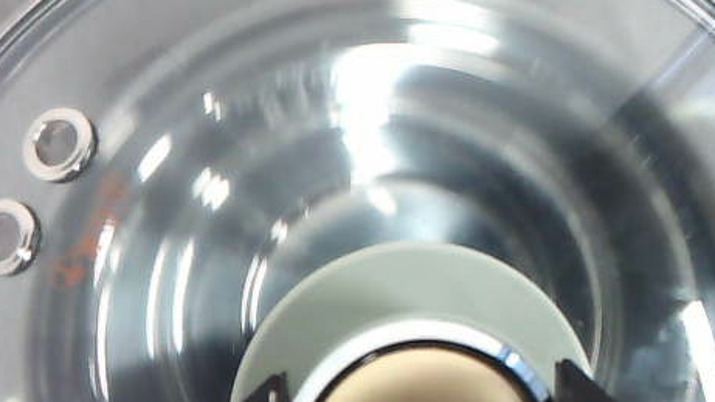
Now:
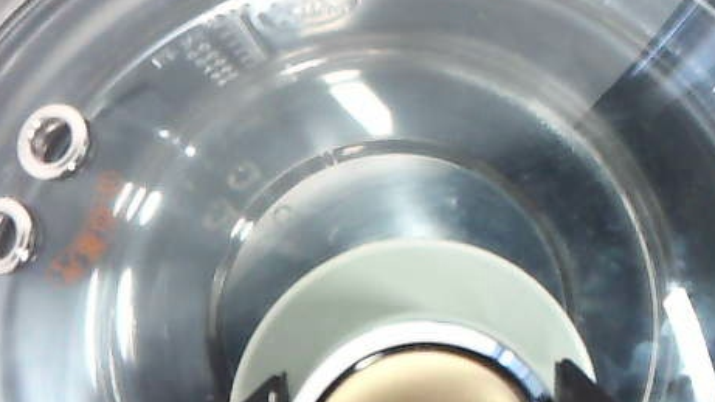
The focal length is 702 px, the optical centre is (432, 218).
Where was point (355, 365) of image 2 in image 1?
moved
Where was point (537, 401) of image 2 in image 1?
moved
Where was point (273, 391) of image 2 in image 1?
on the gripper
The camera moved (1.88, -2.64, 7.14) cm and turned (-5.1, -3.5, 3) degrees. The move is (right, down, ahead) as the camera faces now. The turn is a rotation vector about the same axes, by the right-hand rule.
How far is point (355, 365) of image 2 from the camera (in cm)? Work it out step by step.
Match in image 1: it moved, so can't triangulate
Depth: about 10.9 cm
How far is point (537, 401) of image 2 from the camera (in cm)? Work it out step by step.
Match in image 1: it moved, so can't triangulate
Depth: about 11.0 cm
